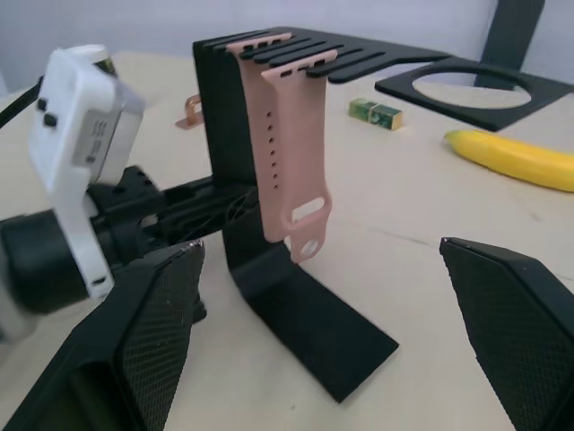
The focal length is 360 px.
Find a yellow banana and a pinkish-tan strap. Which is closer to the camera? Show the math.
Yellow banana: pixel (517, 159), depth ≈ 35.0 cm
Pinkish-tan strap: pixel (298, 116), depth ≈ 15.5 cm
Depths: 15.5 < 35.0
Answer: pinkish-tan strap
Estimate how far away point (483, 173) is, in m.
0.37
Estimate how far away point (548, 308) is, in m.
0.06
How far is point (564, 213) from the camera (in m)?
0.32
